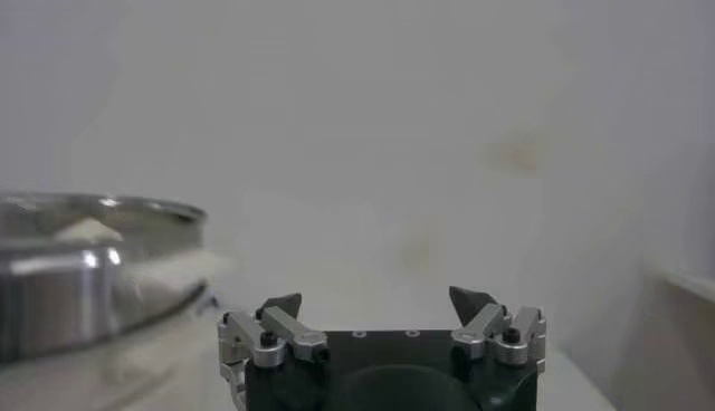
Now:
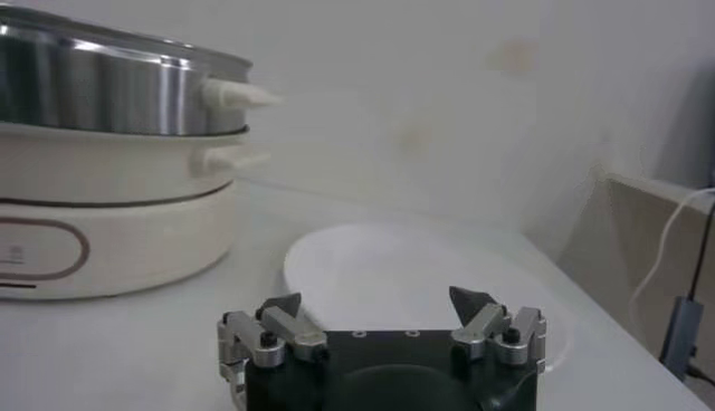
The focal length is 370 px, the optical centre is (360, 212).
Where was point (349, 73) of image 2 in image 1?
[339, 187]
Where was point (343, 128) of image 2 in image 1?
[339, 246]
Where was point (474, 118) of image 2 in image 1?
[483, 223]
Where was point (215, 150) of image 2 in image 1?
[132, 355]
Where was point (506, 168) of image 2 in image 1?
[530, 274]
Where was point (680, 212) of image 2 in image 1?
out of view
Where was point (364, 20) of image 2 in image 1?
[351, 134]
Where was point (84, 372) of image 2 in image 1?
out of view
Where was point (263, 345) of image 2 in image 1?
on the gripper
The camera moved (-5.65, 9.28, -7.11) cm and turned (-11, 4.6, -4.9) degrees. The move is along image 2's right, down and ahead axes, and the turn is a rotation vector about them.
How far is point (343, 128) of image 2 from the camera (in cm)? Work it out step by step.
Match in image 1: (339, 246)
Lens distortion: small
Without the rotation = (339, 246) rotated by (11, -4.6, 4.9) degrees = (309, 172)
Shift in y = 172 - 128 = 44 px
Pixels from centre = 172 - 212 = -40 px
Depth = (focal length · move down - pixels from centre · move ahead) / shift = (370 · 9.28 - (-40) · (-7.11)) / 44 = (3433.6 - 284.4) / 44 = 3149.2 / 44 = 71.6 cm
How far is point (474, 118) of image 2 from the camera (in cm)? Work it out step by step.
Match in image 1: (483, 223)
Lens distortion: small
Without the rotation = (483, 223) rotated by (11, -4.6, 4.9) degrees = (453, 161)
Shift in y = 161 - 118 = 43 px
Pixels from centre = 161 - 212 = -51 px
Depth = (focal length · move down - pixels from centre · move ahead) / shift = (370 · 9.28 - (-51) · (-7.11)) / 43 = (3433.6 - 362.61) / 43 = 3070.99 / 43 = 71.4 cm
